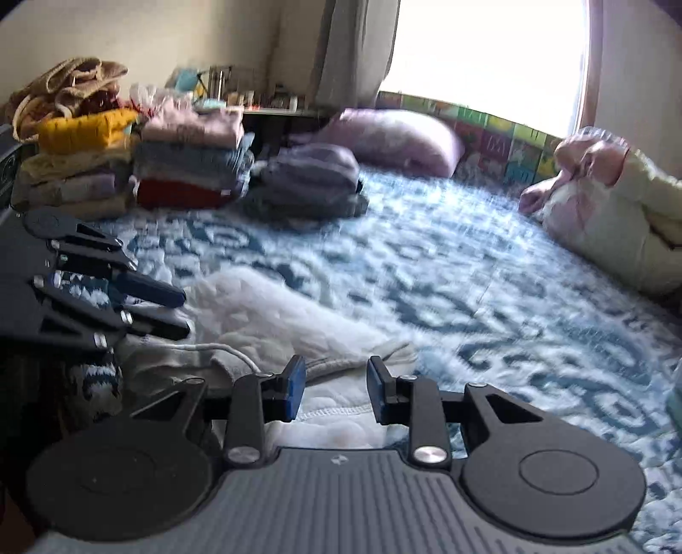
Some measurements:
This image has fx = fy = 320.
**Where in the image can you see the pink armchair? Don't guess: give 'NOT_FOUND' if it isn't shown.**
NOT_FOUND

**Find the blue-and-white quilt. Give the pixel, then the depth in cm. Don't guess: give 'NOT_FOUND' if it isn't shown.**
469,272, 50 cm

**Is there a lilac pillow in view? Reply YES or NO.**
YES

